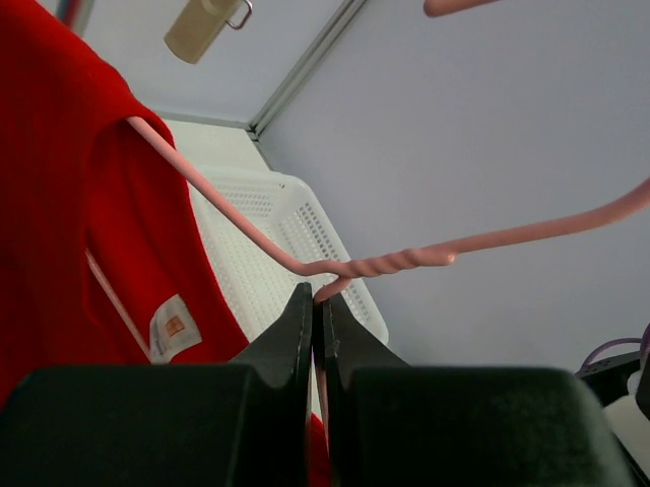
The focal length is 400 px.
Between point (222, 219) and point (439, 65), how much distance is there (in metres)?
0.486

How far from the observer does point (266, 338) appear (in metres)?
0.094

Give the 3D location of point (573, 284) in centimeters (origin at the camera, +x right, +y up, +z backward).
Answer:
(41.0, -6.2, -65.3)

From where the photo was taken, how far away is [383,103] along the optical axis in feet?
2.626

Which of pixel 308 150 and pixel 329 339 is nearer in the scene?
pixel 329 339

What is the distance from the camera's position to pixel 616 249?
0.612 meters

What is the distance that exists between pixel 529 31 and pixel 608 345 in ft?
1.710

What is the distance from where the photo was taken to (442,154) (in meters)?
0.747

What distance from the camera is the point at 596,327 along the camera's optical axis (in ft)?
2.108

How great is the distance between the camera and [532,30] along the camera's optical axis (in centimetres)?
63.5

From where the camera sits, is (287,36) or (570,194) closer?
(570,194)

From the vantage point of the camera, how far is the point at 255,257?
703 millimetres

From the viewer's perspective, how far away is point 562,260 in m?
0.657

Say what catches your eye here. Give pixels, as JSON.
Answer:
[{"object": "pale pink hanger", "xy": [234, 218]}, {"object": "white-and-orange label", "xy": [175, 327]}]

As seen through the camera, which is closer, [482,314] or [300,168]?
[482,314]

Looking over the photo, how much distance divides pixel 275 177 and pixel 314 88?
30.3 cm

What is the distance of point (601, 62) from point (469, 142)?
8.60 inches

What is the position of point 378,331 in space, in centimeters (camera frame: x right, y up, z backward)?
(8.6, -14.0, -65.8)
